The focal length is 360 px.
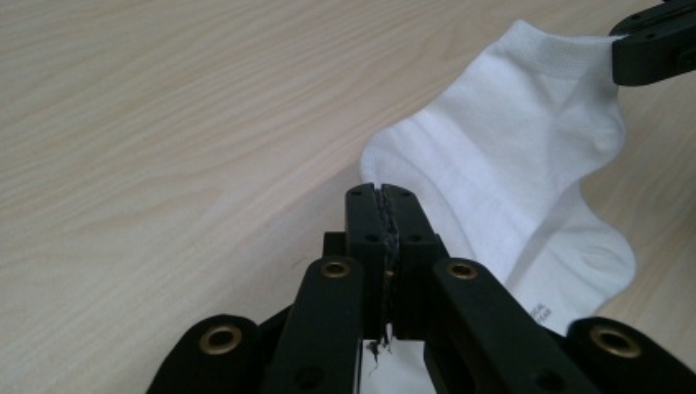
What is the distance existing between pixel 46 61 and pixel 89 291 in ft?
0.529

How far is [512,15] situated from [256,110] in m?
0.263

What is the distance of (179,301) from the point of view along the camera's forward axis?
0.161 m

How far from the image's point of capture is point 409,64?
27.2cm

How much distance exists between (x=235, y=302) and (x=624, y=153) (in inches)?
10.93

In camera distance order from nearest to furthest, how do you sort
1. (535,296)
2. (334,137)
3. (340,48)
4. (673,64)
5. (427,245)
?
1. (427,245)
2. (673,64)
3. (535,296)
4. (334,137)
5. (340,48)

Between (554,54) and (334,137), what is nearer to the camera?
(554,54)

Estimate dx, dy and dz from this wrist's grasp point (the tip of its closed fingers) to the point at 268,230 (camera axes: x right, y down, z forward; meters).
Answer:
(-0.051, 0.010, 0.071)

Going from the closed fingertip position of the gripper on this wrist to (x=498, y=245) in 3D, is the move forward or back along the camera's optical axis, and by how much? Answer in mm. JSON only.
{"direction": "forward", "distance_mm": 44}

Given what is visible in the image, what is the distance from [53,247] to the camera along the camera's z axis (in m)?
0.165

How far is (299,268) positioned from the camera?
0.177 meters

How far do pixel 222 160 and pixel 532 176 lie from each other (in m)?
0.163

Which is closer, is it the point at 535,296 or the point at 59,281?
the point at 59,281

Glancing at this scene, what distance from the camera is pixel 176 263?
169 mm

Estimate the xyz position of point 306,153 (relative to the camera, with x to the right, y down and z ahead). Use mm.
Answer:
(-25, -26, 214)

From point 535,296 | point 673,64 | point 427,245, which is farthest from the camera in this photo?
point 535,296

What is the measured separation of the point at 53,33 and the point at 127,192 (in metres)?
0.145

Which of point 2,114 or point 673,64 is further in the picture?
point 2,114

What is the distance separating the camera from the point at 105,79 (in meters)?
0.222

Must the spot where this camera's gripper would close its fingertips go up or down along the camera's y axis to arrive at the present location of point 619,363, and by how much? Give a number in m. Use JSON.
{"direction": "down", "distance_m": 0.017}

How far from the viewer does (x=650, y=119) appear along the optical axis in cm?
27.9

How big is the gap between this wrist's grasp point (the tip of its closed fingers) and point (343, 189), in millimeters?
92

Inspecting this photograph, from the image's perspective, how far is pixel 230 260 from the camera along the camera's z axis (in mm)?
174

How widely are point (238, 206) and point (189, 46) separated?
13.6cm

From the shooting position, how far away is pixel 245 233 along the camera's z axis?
182 mm

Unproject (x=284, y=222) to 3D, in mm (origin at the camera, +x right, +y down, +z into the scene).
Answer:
(-33, 13, 188)

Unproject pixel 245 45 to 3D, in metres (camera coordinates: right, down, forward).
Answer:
(-0.075, -0.110, 0.257)
